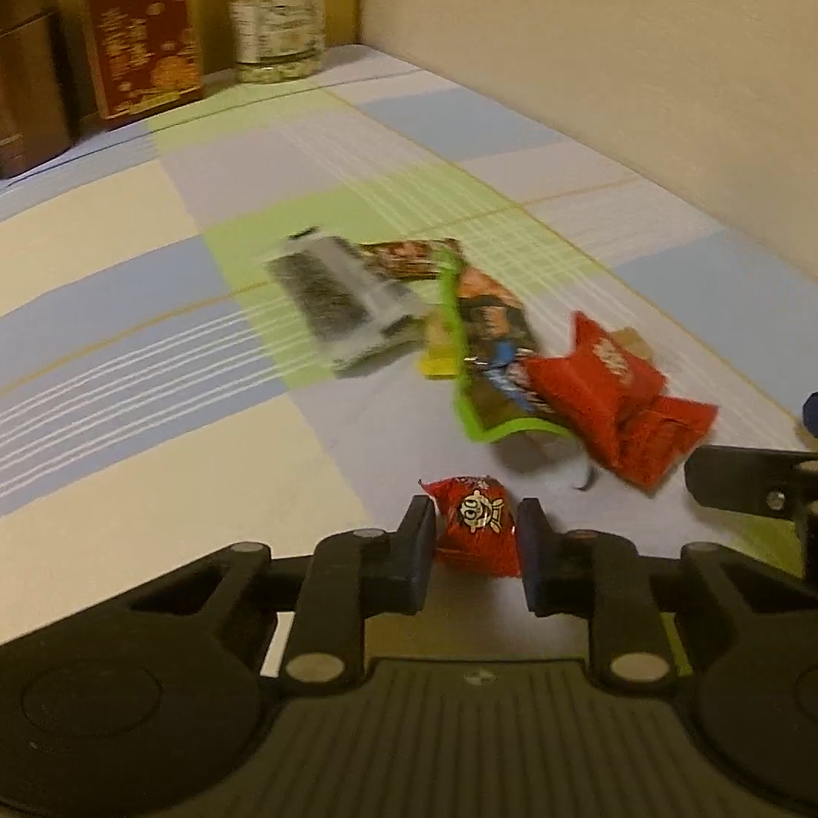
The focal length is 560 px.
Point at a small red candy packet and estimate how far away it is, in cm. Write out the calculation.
Pixel: (476, 526)
Opposite edges: (464, 476), (480, 575)
Size in pixels = √((480 - 464)² + (575 - 476)²) = 100 px
True size ≈ 2.8 cm
Distance = focal length × true size / size in pixels = 560 × 2.8 / 100 = 15.7 cm
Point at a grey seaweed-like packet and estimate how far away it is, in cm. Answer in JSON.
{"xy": [339, 298], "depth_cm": 22.7}
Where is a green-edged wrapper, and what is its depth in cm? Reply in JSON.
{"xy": [492, 380], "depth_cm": 18.3}
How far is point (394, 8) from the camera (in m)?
0.531
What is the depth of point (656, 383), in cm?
20.7
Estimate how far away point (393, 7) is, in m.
0.532
